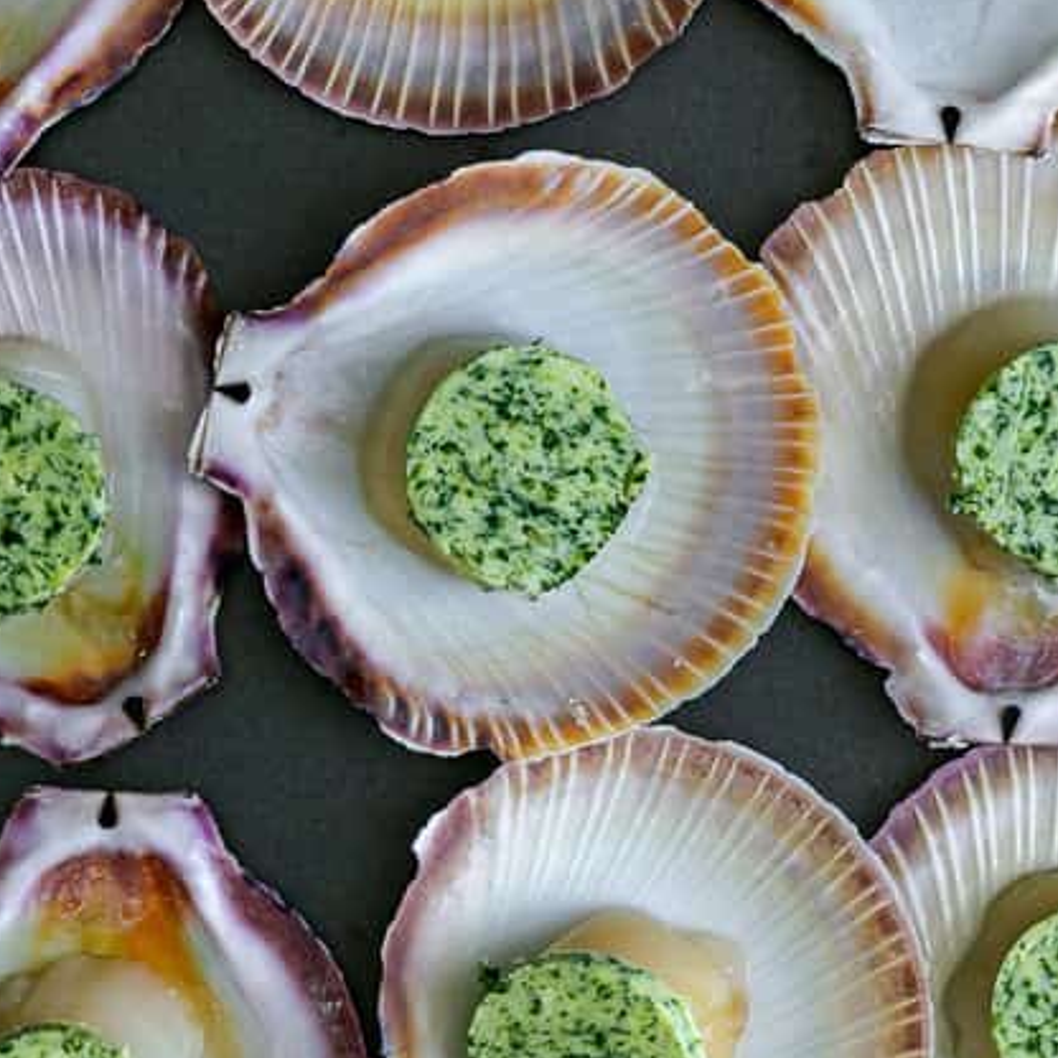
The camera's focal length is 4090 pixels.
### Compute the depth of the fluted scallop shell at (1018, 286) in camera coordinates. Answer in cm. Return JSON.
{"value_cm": 56.1}

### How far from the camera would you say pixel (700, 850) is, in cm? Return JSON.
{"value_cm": 55.7}

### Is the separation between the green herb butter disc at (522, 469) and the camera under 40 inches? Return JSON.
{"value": true}

